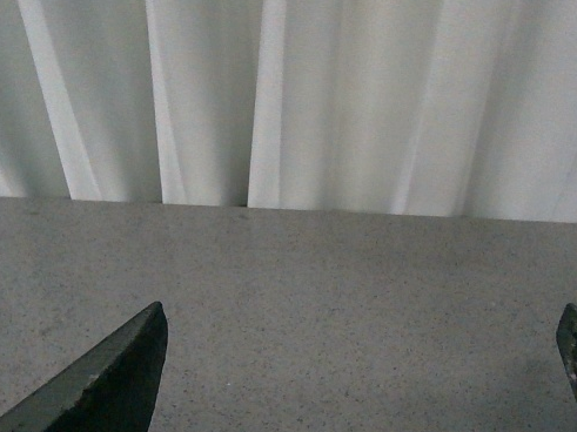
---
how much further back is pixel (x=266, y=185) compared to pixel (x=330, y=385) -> 23.7cm.
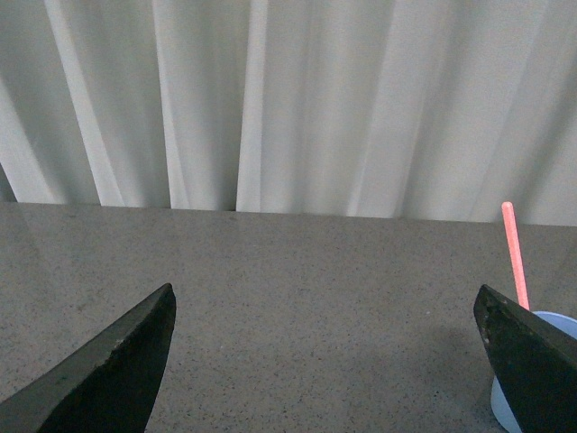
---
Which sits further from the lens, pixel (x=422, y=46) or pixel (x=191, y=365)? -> Pixel (x=422, y=46).
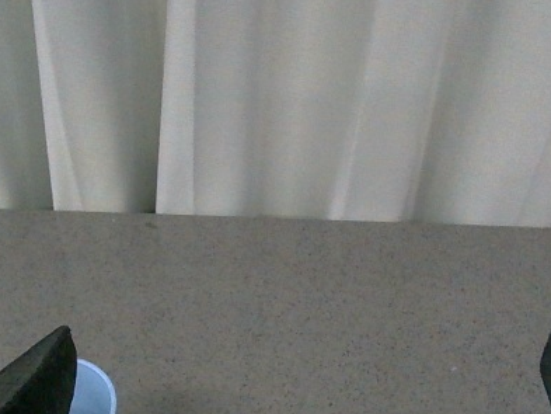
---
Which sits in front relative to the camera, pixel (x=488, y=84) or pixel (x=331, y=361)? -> Pixel (x=331, y=361).
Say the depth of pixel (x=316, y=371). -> 45.3cm.
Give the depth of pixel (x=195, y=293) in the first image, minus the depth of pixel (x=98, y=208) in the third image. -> -14.2cm.
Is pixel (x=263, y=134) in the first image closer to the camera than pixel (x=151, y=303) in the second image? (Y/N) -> N.
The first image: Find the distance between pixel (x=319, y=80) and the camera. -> 55.5cm.
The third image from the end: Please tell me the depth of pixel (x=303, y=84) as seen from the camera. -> 55.2cm.
